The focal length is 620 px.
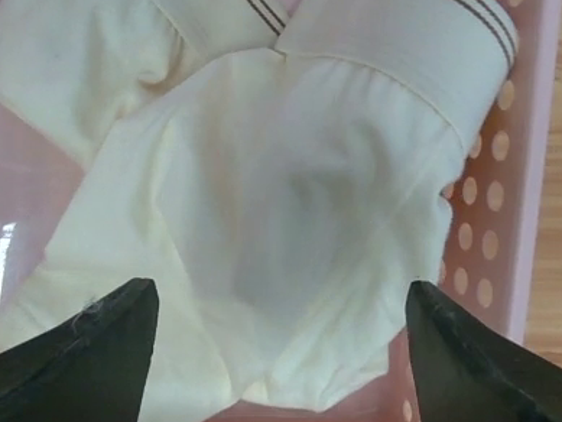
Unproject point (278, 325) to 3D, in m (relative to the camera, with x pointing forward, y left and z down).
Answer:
(0.187, 0.001, 0.035)

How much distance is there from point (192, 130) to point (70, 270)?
67 millimetres

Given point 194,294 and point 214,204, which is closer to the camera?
point 214,204

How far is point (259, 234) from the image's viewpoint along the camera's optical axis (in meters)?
0.175

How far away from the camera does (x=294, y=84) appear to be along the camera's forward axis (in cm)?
18.3

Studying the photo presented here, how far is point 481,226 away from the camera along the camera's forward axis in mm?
186

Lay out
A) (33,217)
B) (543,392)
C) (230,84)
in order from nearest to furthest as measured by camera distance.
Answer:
1. (543,392)
2. (230,84)
3. (33,217)

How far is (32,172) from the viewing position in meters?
0.228

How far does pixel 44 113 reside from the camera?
20.2 centimetres

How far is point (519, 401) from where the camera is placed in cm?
7.6

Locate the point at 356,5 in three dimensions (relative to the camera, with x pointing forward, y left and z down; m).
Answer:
(0.181, -0.022, -0.060)

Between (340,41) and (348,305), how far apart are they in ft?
0.254

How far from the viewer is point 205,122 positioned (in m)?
0.196

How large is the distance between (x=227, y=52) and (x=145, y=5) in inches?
1.23

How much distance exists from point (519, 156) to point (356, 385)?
9.5cm

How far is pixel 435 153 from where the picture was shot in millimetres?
159

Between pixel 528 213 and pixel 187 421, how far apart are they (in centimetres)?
13.6

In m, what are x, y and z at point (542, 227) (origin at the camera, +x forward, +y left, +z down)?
(0.260, -0.112, 0.007)

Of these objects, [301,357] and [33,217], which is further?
[33,217]

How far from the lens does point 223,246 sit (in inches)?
7.27

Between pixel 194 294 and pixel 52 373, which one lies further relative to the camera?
pixel 194 294

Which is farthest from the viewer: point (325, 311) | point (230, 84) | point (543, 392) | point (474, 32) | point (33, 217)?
point (33, 217)

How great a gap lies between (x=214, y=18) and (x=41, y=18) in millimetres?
56
